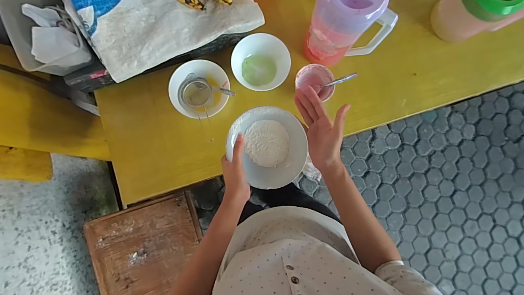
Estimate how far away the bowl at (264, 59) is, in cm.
63.8
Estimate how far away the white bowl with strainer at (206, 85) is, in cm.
62.8
